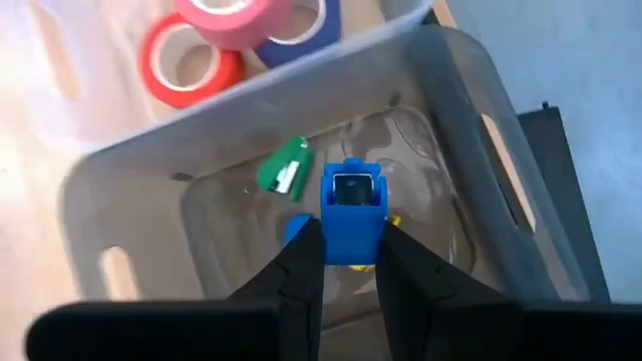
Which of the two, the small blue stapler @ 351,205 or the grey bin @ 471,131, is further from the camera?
the grey bin
